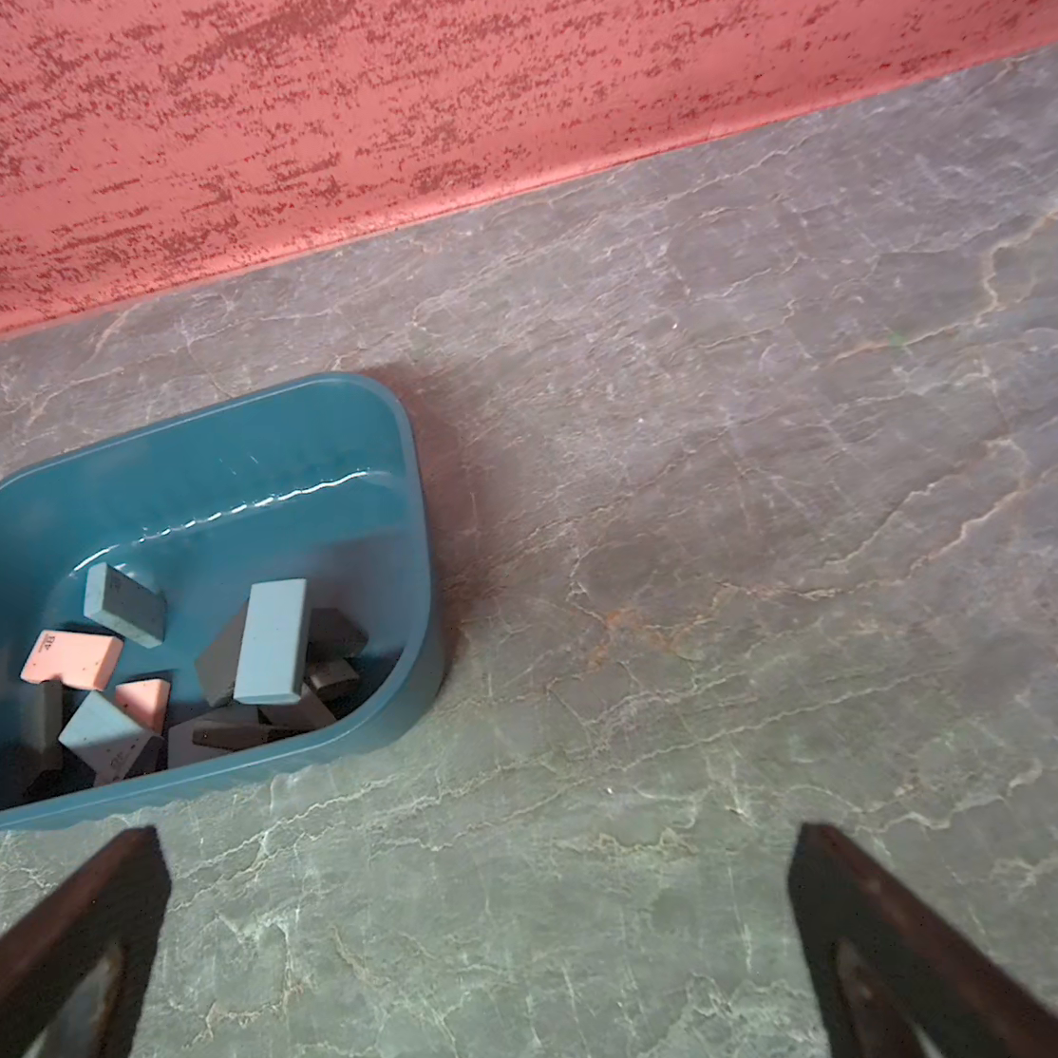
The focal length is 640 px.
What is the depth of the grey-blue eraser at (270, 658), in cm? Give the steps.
Physical span ~ 4.7 cm
Endpoints: (266, 705), (278, 580)
Span in the image = sqrt((278 - 266)**2 + (705 - 580)**2) = 126 px
Distance from the camera = focal length * physical span / span in the image = 640 * 4.7 / 126 = 23.9 cm
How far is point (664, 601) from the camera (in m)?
0.283
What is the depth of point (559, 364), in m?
0.361
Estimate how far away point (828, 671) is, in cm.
25.4
